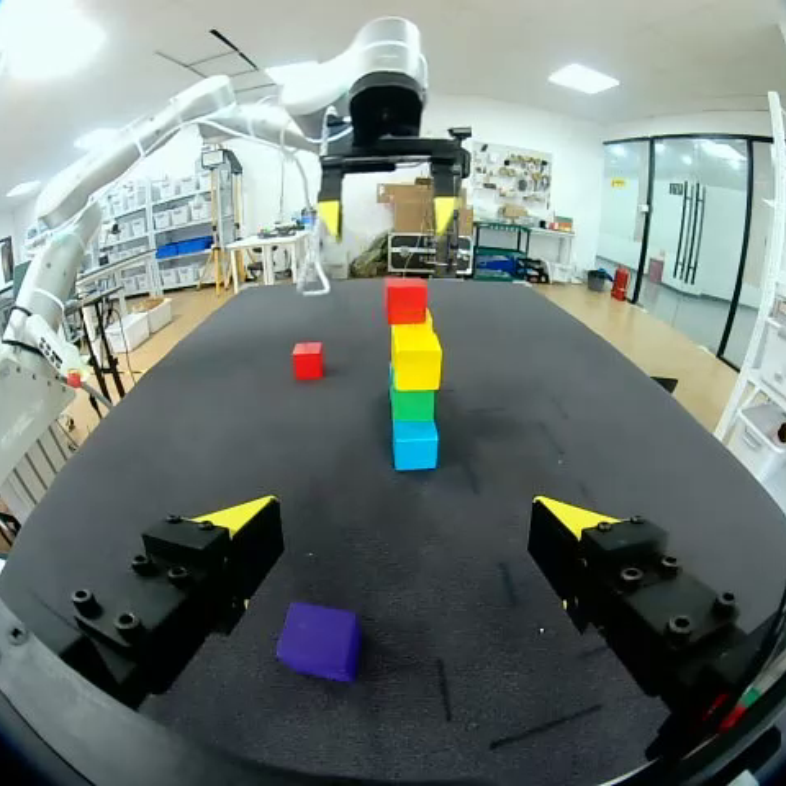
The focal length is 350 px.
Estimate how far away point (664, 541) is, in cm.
5.8
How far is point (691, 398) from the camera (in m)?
1.876
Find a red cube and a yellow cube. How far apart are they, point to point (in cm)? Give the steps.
Red cube: at (405, 293), depth ≈ 24.9 cm
Yellow cube: at (416, 356), depth ≈ 22.1 cm
Offset across the image ≈ 4.9 cm
Depth offset = 24.9 - 22.1 = 2.8 cm
Straight-line distance = √(offset across the image² + depth offset²) = √(4.9² + 2.8²) = 5.6 cm
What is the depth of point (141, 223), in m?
3.236
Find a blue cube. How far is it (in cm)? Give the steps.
Location: (416, 441)
Opposite edges: (415, 421), (415, 469)
Size in pixels = 469 - 421 = 48 px
Real size ≈ 3.5 cm
Depth = focal length × real size / size in pixels = 350 × 3.5 / 48 = 25.5 cm
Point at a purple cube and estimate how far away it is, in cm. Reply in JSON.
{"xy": [318, 645], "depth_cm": 10.6}
